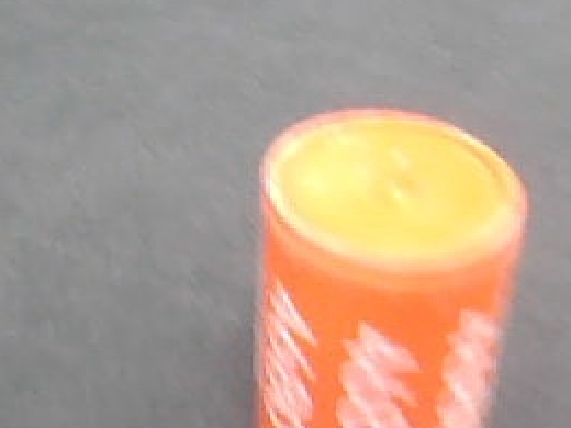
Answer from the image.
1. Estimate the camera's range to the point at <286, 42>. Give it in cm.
37.9 cm
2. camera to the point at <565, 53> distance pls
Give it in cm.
38.7 cm
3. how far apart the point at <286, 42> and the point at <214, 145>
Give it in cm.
7.0 cm
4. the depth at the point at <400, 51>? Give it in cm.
37.8 cm
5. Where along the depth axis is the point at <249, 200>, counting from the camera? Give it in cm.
30.4 cm
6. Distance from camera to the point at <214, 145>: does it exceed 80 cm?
nope
